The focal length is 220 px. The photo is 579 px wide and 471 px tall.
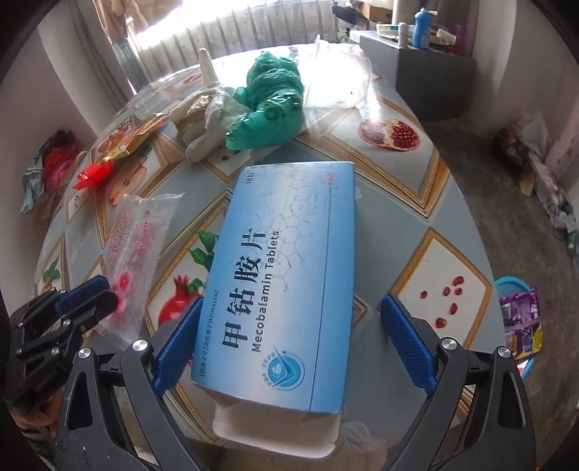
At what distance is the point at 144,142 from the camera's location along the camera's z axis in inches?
9.37

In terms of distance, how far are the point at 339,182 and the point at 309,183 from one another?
0.052 ft

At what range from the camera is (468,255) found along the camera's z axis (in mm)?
118

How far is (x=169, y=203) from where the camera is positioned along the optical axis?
171mm

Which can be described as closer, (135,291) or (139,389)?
(139,389)

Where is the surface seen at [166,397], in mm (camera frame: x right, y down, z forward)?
(-85, 104, 99)

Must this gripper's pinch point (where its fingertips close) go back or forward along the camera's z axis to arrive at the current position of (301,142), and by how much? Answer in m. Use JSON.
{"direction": "forward", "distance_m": 0.050}

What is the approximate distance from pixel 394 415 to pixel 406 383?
2.0 centimetres

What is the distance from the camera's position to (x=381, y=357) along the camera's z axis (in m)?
0.100

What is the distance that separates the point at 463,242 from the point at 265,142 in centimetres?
15.3

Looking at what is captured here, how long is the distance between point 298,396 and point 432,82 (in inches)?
42.91

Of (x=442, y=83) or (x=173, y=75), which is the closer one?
(x=173, y=75)

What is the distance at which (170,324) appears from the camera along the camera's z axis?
81 mm

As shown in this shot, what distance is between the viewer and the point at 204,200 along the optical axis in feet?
0.544

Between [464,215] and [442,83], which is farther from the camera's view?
[442,83]

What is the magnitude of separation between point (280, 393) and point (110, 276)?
0.181 metres

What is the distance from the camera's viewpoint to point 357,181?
0.505ft

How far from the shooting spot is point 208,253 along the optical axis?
14.3cm

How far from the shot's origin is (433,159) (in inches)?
6.27

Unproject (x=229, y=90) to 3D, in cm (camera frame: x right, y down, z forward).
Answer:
(-6.6, -14.6, 17.7)

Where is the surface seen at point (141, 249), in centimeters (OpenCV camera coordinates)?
(-13.0, 0.9, 15.4)

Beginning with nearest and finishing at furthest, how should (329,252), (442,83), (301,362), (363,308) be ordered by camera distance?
(301,362)
(329,252)
(363,308)
(442,83)

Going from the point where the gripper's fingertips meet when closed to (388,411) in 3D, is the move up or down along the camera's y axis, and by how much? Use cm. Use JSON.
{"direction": "down", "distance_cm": 5.6}

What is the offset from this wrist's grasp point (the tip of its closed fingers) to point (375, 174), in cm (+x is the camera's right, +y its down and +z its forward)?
(5.8, -8.5, 2.6)

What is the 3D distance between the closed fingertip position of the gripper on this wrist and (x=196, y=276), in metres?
0.069

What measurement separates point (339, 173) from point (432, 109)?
1070mm

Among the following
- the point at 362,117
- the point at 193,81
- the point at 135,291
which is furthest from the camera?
the point at 193,81
